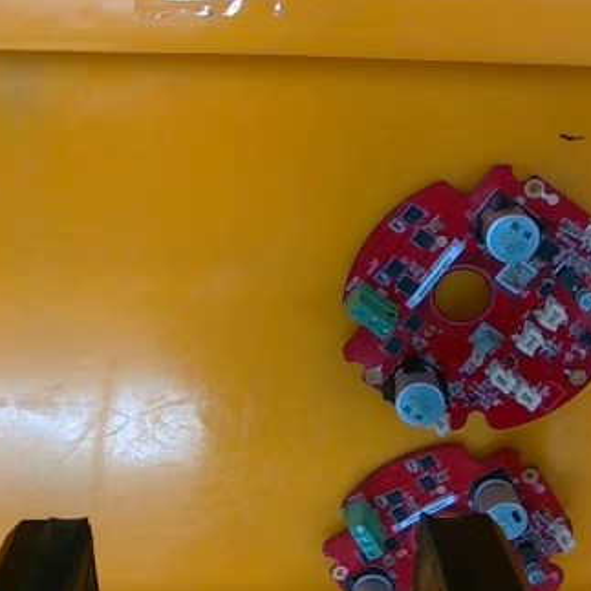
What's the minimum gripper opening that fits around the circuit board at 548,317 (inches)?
3.5 in

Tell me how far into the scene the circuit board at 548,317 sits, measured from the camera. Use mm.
239 mm

